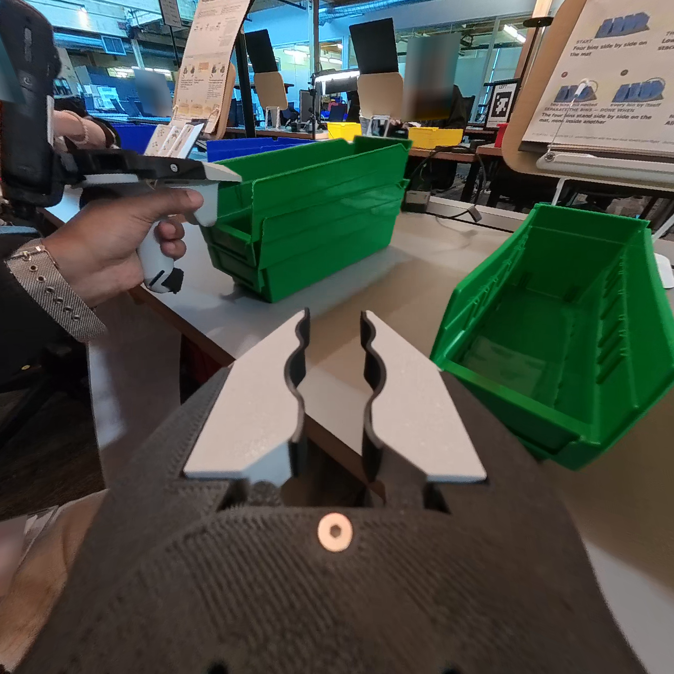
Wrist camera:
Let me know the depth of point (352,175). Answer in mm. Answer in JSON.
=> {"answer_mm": 331}
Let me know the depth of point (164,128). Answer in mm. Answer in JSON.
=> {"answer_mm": 1075}
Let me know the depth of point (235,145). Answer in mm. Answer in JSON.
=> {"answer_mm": 830}
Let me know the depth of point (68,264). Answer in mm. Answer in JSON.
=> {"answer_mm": 220}
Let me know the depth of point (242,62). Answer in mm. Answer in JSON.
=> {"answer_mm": 1267}
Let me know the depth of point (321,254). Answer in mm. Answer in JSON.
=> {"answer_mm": 361}
